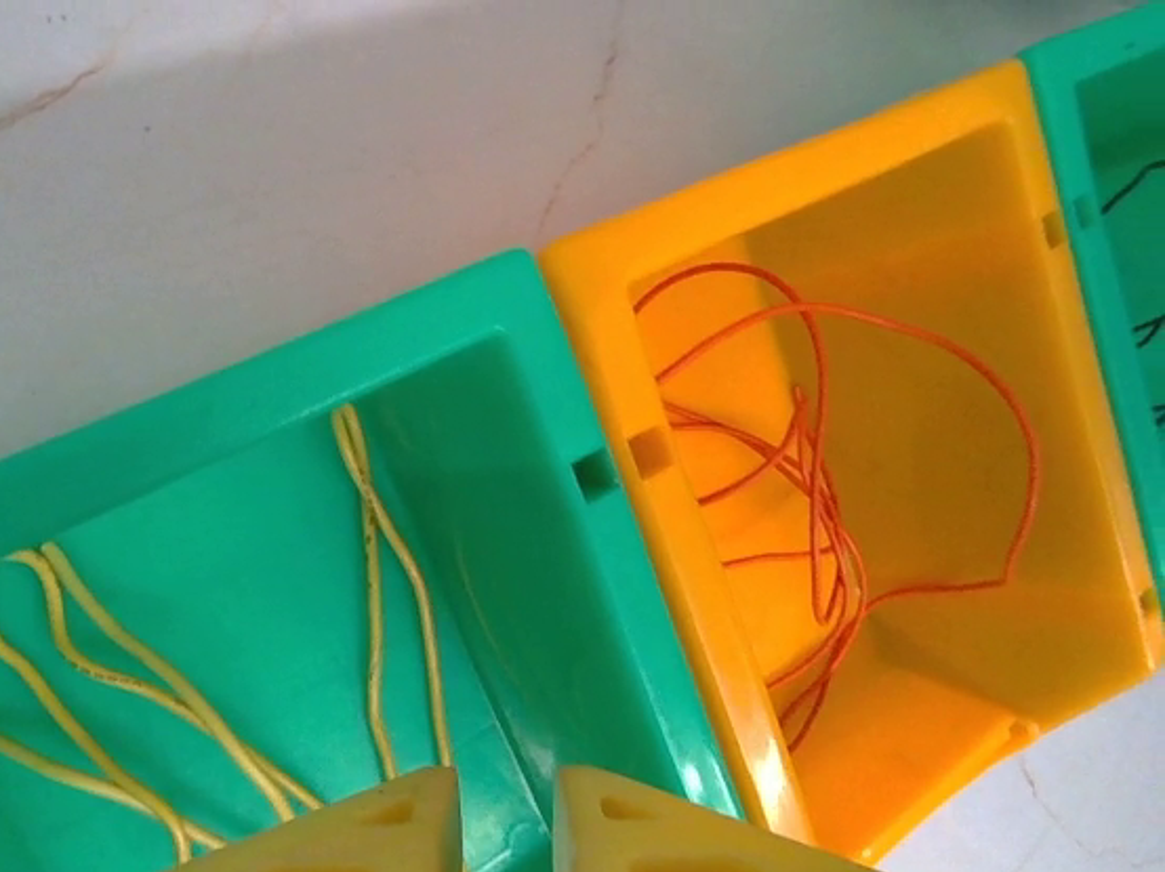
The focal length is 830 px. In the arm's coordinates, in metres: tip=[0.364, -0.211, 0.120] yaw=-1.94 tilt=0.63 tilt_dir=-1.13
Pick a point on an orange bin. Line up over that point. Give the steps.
Orange bin: pixel (934, 253)
Going straight down, the gripper lands at: (307, 663)
Offset right in the picture: about 0.128 m
Offset up in the picture: about 0.088 m
Picture right, in the arm's axes = (cos(yaw), sin(yaw)) = (cos(-1.94), sin(-1.94)) = (-0.361, -0.933)
Picture up, in the arm's axes = (-sin(yaw), cos(yaw)) = (0.933, -0.361)
Move = offset right * picture right + offset up * picture up = 0.128 * (-0.361, -0.933) + 0.088 * (0.933, -0.361) = (0.036, -0.151) m
Target = tip + move = (0.364, -0.211) + (0.036, -0.151) = (0.400, -0.362) m
Length of the move = sqrt(0.036^2 + (-0.151)^2) = 0.155 m
Lined up before the move (within 0.02 m)? 0.155 >= 0.02, so no
